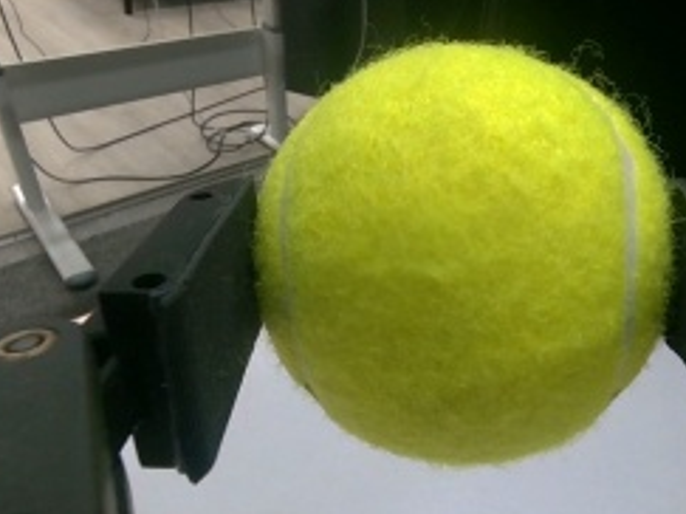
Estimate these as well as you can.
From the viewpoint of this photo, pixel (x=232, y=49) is 6.3 ft away.
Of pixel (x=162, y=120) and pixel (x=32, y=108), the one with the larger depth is pixel (x=162, y=120).
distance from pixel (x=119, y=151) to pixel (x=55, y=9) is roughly 5.7 ft
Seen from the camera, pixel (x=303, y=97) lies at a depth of 7.6 ft.
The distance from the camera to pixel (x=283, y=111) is 6.8 ft.
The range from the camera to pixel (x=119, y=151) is 6.9 ft.
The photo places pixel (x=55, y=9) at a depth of 11.1 ft.
